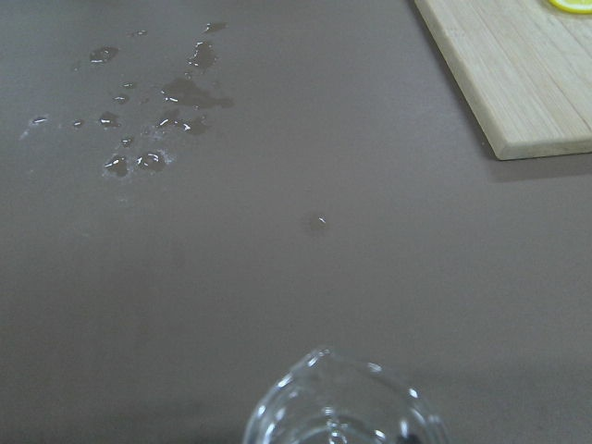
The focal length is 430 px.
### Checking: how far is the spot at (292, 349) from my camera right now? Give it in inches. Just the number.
9.1

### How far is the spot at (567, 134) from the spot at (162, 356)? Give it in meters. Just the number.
0.302

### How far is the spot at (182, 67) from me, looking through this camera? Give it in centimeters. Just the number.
39.4

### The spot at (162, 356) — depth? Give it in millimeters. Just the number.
232

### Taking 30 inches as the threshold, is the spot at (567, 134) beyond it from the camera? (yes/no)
No

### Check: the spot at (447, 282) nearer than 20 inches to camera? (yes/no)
Yes

